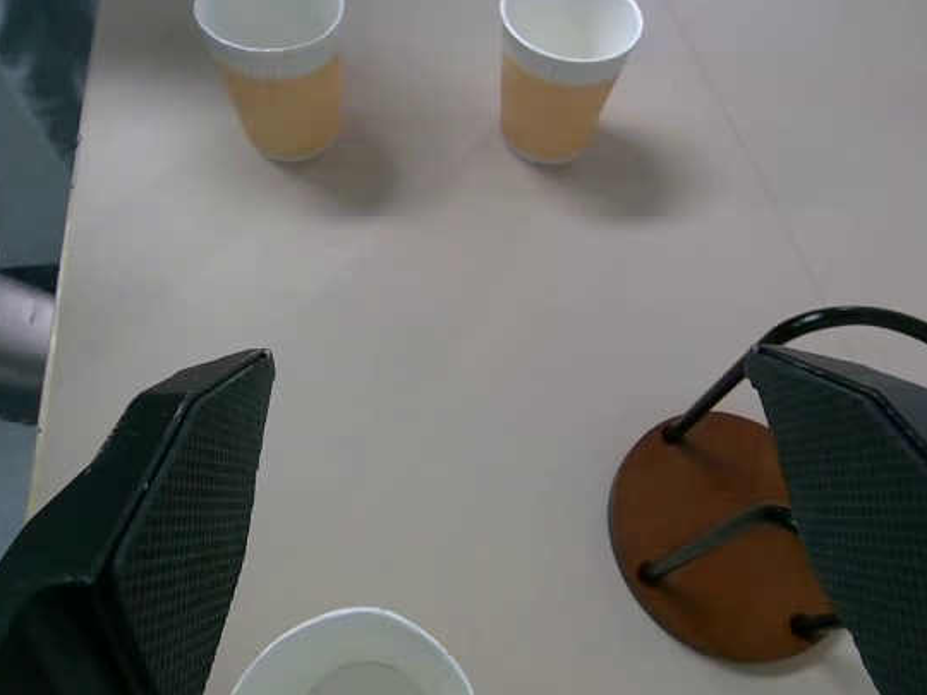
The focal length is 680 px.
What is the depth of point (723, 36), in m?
0.460
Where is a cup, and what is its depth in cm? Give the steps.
Position in the image: (266, 14)
Opposite edges: (225, 83), (338, 33)
Size in pixels = sqrt((338 - 225)^2 + (83 - 33)^2) = 124 px
Physical size: about 6.2 cm
Depth = focal length * physical size / size in pixels = 680 * 6.2 / 124 = 34.0 cm
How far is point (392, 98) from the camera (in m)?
0.417
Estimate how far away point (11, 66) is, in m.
0.906
